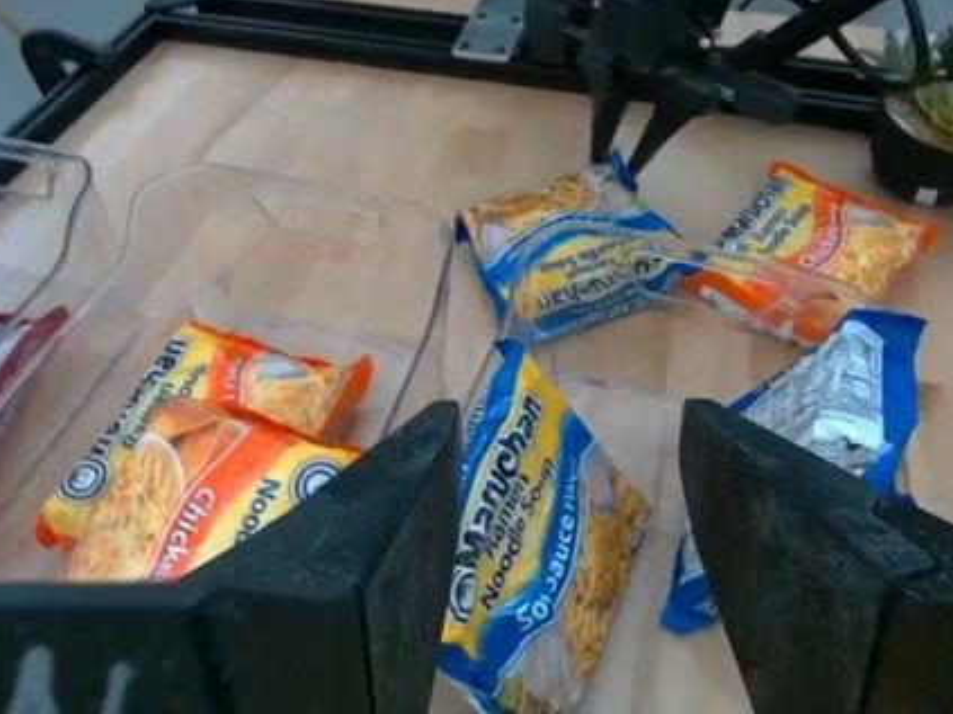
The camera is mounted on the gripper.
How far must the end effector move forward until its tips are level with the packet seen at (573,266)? 0.270 metres from the fingertips.
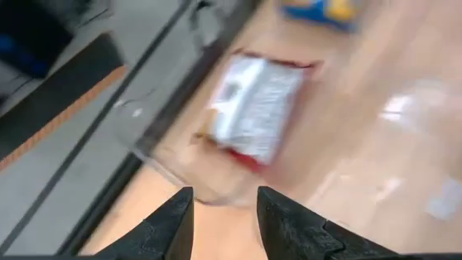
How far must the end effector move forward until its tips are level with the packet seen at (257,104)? 0.203 metres from the fingertips.
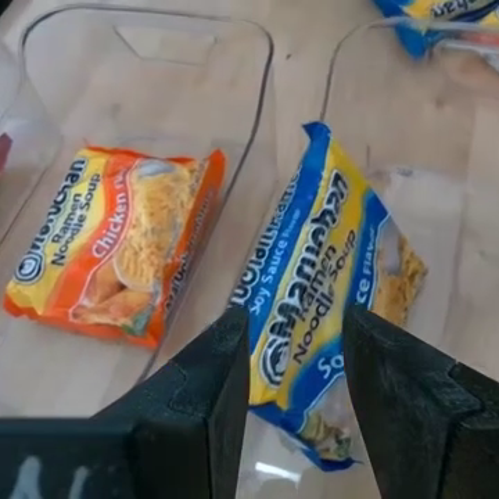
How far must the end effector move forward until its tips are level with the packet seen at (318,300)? 0.076 metres from the fingertips.
